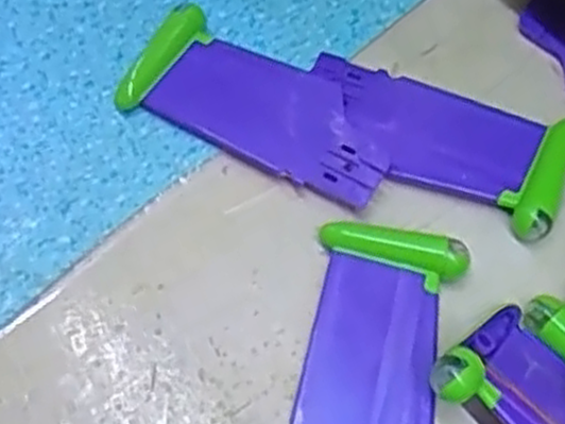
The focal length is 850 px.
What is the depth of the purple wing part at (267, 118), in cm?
27.8
